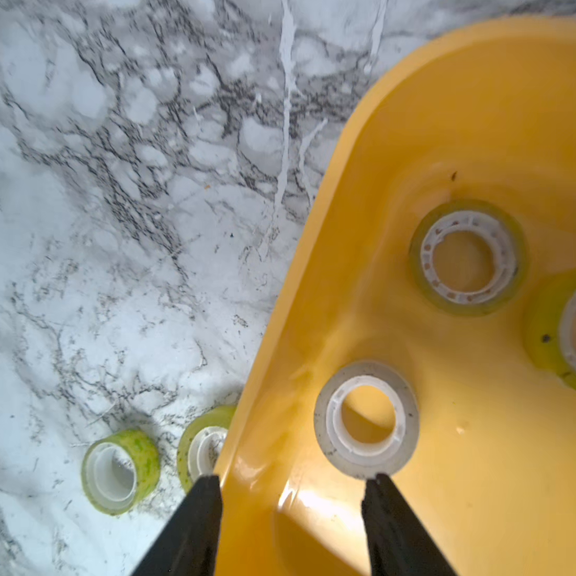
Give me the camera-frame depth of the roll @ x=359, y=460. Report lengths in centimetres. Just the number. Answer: 15.4
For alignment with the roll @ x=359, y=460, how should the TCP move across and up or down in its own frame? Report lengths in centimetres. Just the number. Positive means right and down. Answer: (2.8, 3.9)
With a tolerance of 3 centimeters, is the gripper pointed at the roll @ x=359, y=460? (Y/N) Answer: N
